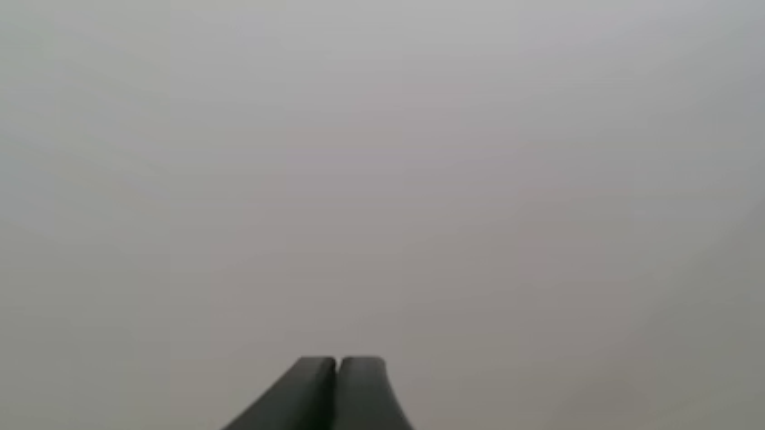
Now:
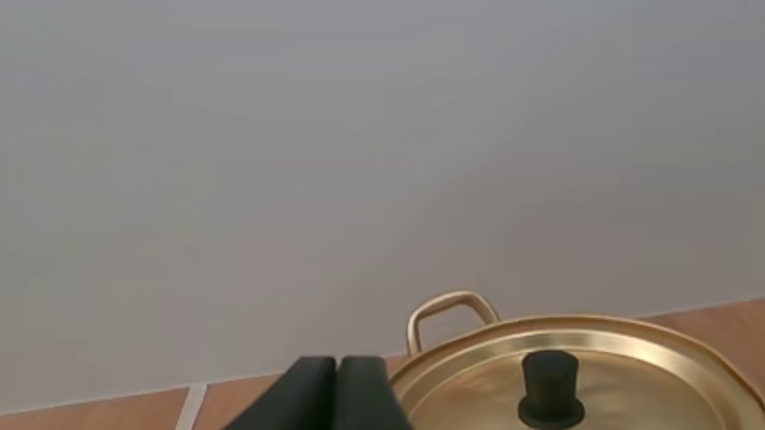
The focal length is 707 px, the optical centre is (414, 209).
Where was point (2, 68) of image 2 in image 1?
out of view
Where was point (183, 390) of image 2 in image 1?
out of view
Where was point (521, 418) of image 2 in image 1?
out of view
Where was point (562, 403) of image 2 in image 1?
out of view
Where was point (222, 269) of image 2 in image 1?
out of view
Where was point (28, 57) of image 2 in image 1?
out of view
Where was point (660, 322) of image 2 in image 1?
out of view
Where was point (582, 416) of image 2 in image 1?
out of view
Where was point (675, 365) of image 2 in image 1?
out of view
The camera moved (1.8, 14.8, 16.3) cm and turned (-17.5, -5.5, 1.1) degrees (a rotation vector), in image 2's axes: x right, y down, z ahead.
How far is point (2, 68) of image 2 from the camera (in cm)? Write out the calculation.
Match in image 1: out of view, so can't triangulate
Depth by eye ≈ 42.4 cm
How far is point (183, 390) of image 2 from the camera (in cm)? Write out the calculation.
Match in image 1: out of view, so can't triangulate
Depth by eye ≈ 50.3 cm
